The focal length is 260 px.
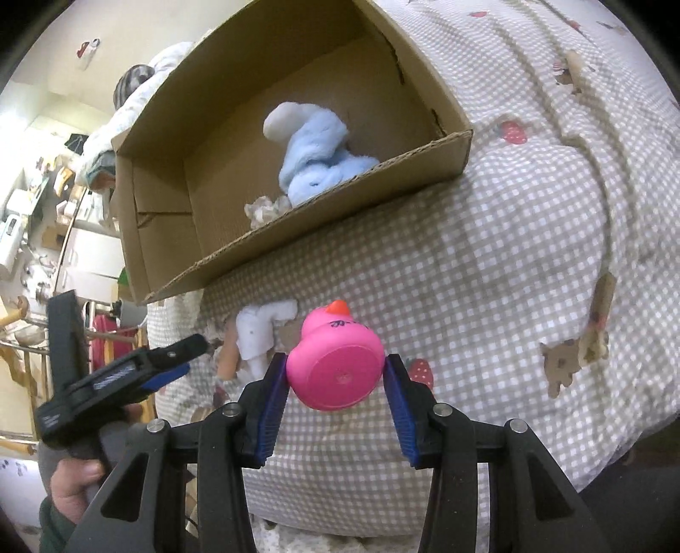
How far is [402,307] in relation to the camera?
0.533 ft

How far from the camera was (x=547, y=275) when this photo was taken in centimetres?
11.1

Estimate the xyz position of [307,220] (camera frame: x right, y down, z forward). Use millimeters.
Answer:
(-18, -43, 150)

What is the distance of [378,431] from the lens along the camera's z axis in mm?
152

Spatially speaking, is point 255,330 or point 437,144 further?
point 255,330

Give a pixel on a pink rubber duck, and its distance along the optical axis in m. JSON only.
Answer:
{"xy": [336, 366], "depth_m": 0.101}

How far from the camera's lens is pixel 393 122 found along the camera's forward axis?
176 millimetres

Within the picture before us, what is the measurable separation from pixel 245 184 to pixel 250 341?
16.7cm

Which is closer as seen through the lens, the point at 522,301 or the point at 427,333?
the point at 522,301

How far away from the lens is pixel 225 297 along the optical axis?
0.817 ft

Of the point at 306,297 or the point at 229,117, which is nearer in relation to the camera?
the point at 306,297

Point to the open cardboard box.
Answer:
(294, 224)

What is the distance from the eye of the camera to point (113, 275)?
1992 mm

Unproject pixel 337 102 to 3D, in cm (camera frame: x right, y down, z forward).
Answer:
(0.0, -17.8, 19.5)

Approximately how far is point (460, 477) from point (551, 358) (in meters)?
0.107

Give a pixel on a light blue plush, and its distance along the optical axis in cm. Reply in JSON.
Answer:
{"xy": [315, 158], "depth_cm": 15.9}

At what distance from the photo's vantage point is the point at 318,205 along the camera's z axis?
0.410 ft

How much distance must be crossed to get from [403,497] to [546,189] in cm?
21.3

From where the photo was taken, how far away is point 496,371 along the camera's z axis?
12.3 centimetres

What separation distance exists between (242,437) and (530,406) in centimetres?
14.4
